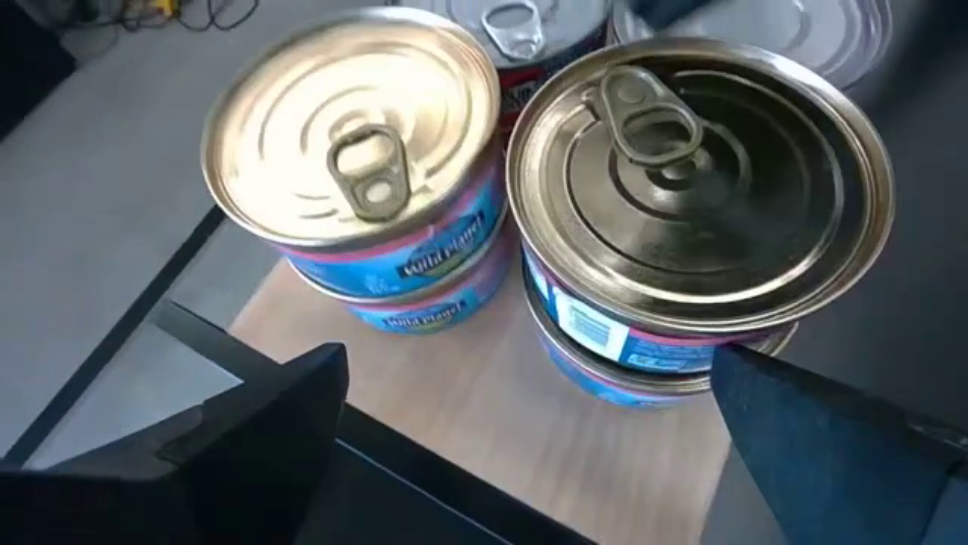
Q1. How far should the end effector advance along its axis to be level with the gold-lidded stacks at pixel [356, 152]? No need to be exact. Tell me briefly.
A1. 4 centimeters or so.

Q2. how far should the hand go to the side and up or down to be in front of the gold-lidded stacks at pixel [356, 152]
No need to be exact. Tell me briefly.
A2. Adjust 5 centimeters to the left and 4 centimeters up.

